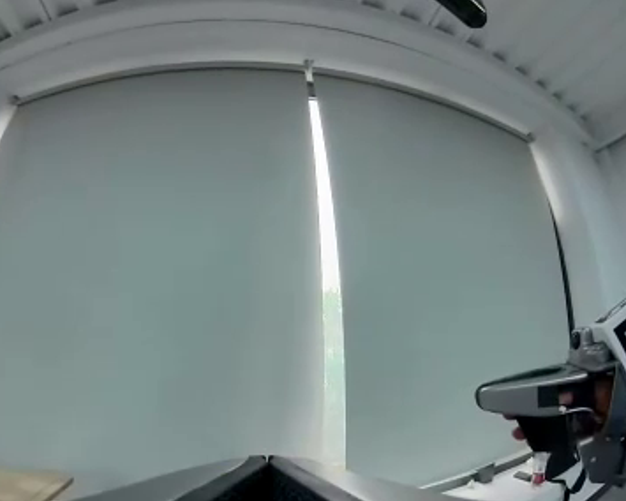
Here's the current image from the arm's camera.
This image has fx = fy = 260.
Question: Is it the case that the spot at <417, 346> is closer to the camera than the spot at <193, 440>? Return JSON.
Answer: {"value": false}

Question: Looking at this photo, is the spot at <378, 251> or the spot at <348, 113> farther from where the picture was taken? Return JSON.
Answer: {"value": "spot at <348, 113>"}

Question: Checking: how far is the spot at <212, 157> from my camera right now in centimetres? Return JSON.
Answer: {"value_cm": 109.6}

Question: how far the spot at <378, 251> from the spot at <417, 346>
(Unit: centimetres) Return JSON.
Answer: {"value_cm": 42.3}

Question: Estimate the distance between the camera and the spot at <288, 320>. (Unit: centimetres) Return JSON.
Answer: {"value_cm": 93.8}

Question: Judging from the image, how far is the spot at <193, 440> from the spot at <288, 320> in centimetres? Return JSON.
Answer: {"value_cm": 55.7}

